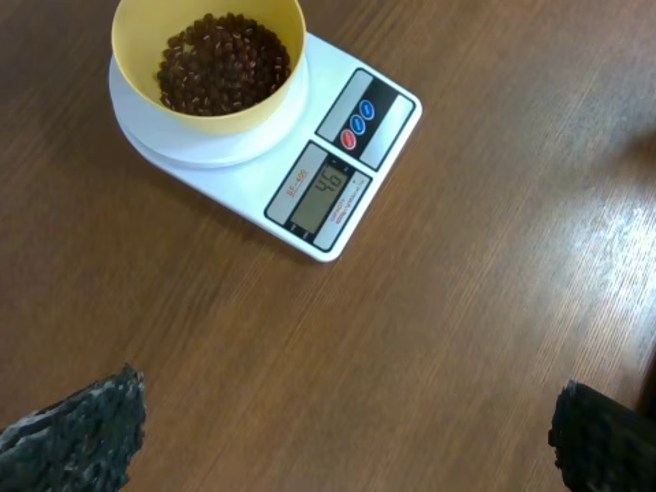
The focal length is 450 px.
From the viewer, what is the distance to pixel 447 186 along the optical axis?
1.154ft

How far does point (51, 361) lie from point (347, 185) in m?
0.245

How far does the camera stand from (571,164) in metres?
0.357

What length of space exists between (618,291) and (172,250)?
346 millimetres

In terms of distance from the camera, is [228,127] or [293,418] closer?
[228,127]

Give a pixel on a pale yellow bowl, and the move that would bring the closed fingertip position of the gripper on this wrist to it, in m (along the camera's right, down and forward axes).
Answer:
[209, 62], offset (-0.088, -0.164, 0.223)

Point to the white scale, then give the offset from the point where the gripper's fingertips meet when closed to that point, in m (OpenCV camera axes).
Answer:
(327,192), offset (-0.005, -0.074, 0.235)

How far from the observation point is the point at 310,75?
34.4 centimetres

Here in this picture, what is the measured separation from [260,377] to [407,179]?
7.39 inches

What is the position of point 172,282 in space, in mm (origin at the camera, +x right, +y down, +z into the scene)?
(-113, 27, 334)

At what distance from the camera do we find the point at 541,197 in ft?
1.150

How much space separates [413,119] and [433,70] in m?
0.062

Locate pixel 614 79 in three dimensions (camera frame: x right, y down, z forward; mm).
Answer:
(254, -147, 375)

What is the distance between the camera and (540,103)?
369 millimetres

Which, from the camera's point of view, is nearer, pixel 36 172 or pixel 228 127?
pixel 228 127

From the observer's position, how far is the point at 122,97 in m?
0.324

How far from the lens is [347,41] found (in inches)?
14.91

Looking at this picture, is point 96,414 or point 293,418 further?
point 293,418

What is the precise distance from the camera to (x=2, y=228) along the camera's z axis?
342 mm
